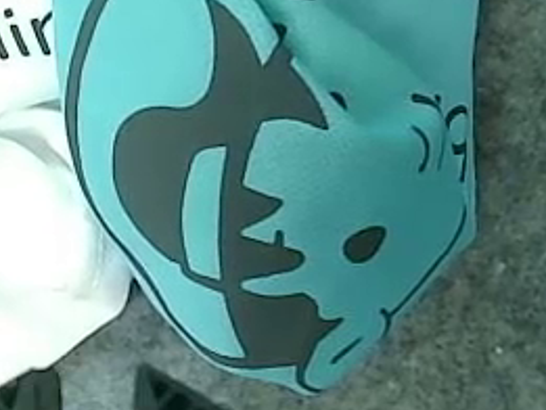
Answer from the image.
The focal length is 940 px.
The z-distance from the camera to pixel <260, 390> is 27.1 cm.
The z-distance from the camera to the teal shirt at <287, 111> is 19.1 cm.
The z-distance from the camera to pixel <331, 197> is 20.1 cm.
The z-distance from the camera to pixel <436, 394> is 27.4 cm.
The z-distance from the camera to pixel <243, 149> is 19.7 cm.
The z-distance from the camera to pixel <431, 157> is 21.5 cm.
